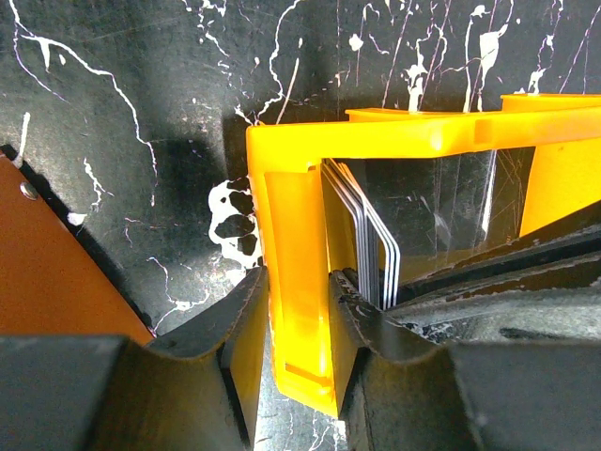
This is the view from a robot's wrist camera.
For the point at (535, 281) versus the point at (179, 415), the deeper object is the point at (535, 281).
The distance from the camera to the point at (517, 77) comes out to 20.3 cm.
When the point at (566, 209) and the point at (470, 264) are compared by camera distance, the farther is the point at (566, 209).
Of the point at (8, 226) and the point at (356, 168), the shallower in depth is the point at (8, 226).
The distance from the point at (470, 264) to the point at (356, 168) is 9.0 cm.
